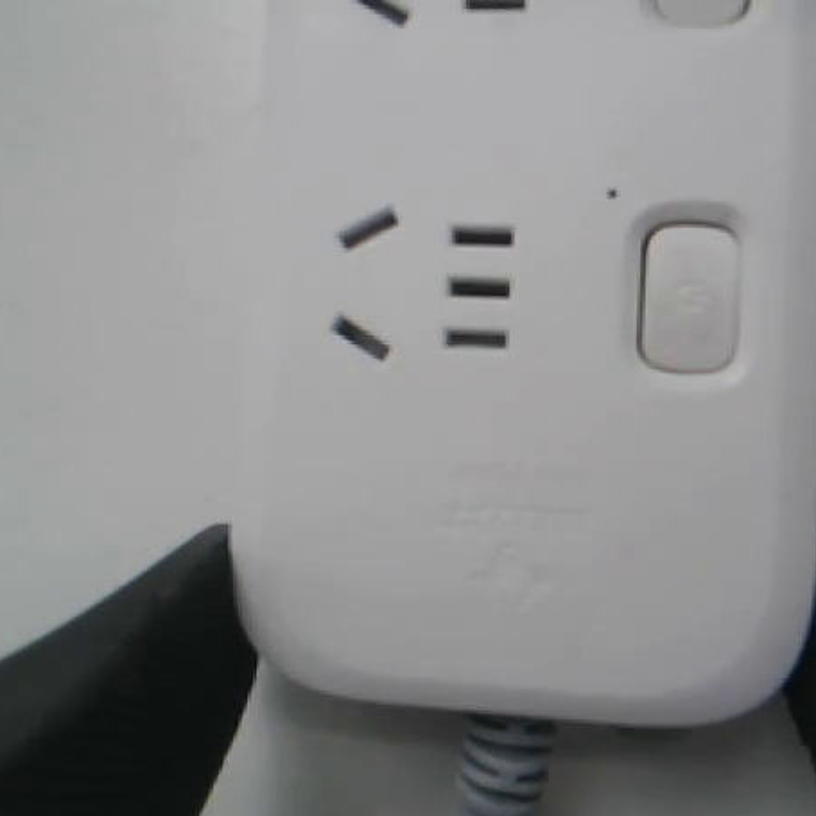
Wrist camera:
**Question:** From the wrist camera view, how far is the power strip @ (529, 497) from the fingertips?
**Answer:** 26 mm

